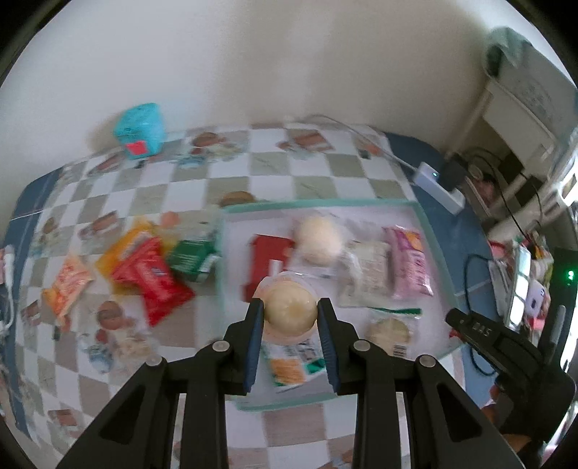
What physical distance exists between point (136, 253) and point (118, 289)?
7.7 centimetres

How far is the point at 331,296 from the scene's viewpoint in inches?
9.96

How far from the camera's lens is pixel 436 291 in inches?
10.50

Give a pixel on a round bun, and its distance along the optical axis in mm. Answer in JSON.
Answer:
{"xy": [290, 307], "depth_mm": 112}

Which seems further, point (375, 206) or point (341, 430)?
point (375, 206)

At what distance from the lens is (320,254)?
23.6 centimetres

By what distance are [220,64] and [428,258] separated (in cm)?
47.0

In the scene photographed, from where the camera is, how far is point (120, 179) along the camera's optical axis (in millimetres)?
312

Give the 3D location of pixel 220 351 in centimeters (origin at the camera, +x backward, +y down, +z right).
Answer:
(-7.3, 3.8, -2.5)

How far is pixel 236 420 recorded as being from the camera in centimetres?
18.1

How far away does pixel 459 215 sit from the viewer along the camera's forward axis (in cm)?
34.9

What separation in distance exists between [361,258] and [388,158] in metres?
0.265

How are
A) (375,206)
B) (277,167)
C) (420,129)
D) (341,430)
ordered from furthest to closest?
(420,129) > (277,167) > (375,206) > (341,430)

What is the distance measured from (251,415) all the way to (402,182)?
433mm

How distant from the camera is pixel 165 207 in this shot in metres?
0.291

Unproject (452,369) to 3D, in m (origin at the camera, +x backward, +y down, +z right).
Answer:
(-0.216, 0.174, 0.235)

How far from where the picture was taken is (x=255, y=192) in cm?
31.6

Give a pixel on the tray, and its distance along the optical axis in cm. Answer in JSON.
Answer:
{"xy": [428, 231], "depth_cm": 28.7}
